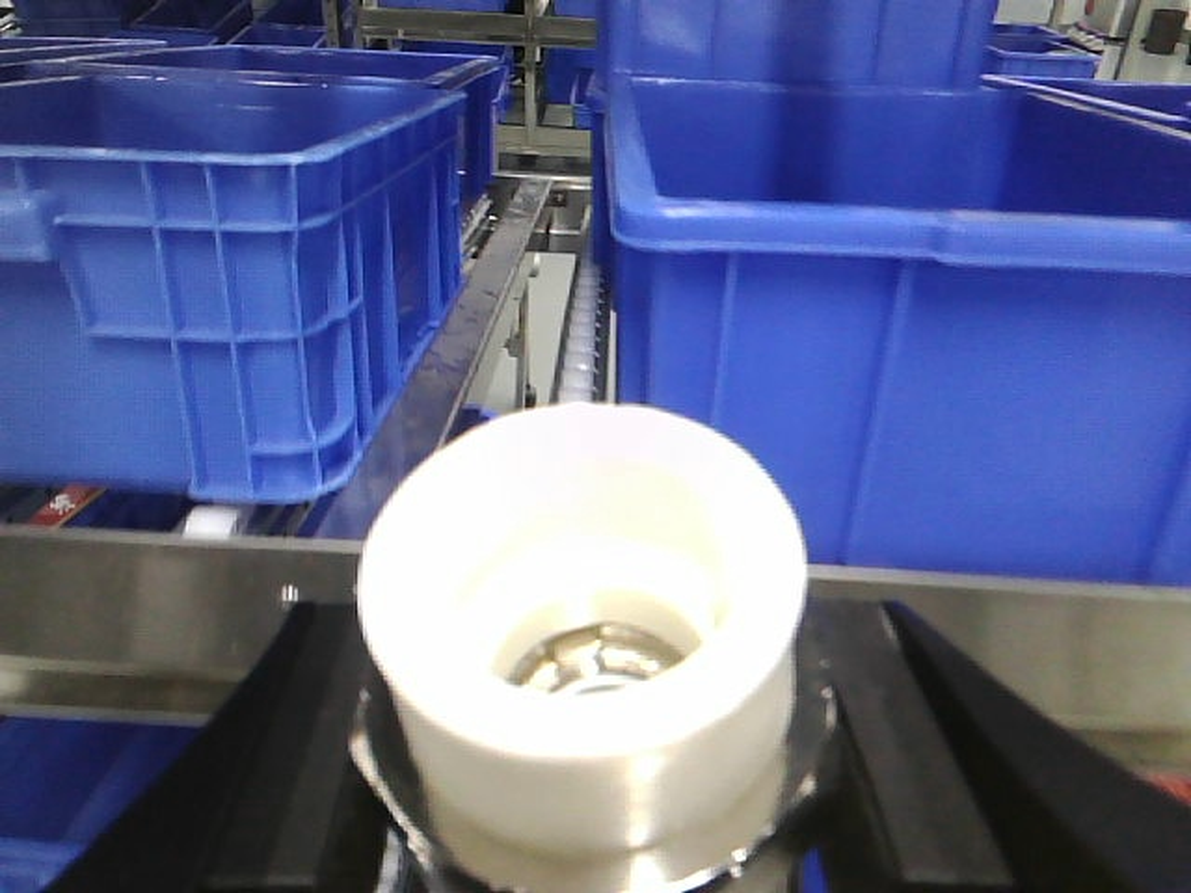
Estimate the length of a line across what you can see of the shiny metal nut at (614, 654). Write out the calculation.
True size ≈ 1.7 cm
Edges: (513, 670), (671, 646)
Size in the image = √((671 - 513)² + (670 - 646)²) = 160 px
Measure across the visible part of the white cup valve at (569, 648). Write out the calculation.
True size ≈ 4.0 cm
Edges: (369, 648), (793, 648)
Size in the image = 793 - 369 = 424 px
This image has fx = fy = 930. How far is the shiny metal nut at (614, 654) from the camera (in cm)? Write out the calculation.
Depth = focal length · true size / size in the image = 930 · 1.7 / 160 = 9.9 cm
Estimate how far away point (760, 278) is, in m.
0.353
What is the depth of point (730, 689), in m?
0.081
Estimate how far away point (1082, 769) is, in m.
0.077
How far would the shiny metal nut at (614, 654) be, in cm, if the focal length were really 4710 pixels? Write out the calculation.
Depth = focal length · true size / size in the image = 4710 · 1.7 / 160 = 50.0 cm
